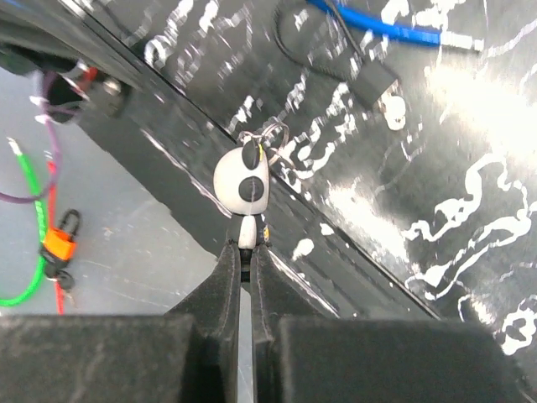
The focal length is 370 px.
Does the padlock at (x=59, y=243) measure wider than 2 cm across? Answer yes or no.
yes
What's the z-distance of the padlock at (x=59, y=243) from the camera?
The camera is 50.3 cm from the padlock at (x=59, y=243).
